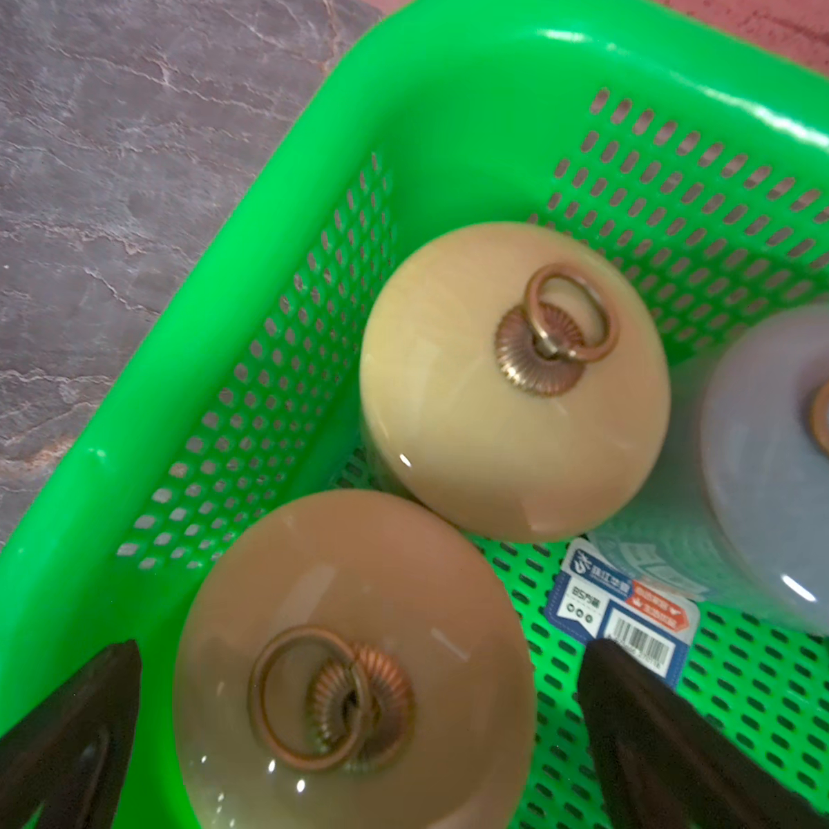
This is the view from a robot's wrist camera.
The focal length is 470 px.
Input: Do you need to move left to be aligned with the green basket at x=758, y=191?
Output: no
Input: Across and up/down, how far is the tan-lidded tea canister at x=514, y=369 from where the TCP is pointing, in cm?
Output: right 3.7 centimetres, up 4.7 centimetres
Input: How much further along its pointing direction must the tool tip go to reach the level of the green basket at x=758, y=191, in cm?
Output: 9.2 centimetres
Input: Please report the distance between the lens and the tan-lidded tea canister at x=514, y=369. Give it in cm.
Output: 10.7 centimetres
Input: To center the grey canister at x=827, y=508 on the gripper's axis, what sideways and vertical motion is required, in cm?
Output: right 10.7 centimetres, up 2.2 centimetres
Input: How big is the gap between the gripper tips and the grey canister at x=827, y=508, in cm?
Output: 11.1 centimetres
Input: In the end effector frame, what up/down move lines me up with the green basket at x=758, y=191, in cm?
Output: up 7.9 centimetres
